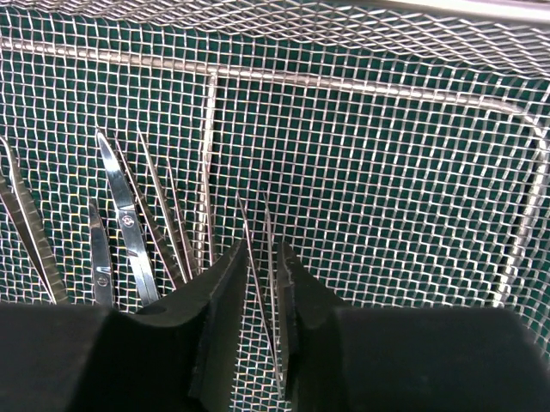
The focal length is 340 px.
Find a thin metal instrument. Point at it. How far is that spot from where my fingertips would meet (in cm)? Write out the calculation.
Where the fingertips would meet: at (260, 248), depth ≈ 14.9 cm
Thin metal instrument: at (20, 205), depth ≈ 17.1 cm
Forward = object depth - fingertip depth = 17.1 - 14.9 = 2.2 cm
Right of the fingertips ≈ -12.5 cm
Down from the fingertips ≈ -1.9 cm
Distance = sqrt(forward^2 + right^2 + down^2) = sqrt(2.2^2 + (-12.5)^2 + (-1.9)^2) = 12.8 cm
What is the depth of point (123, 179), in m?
0.16
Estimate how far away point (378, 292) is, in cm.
17.3
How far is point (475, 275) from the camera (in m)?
0.17
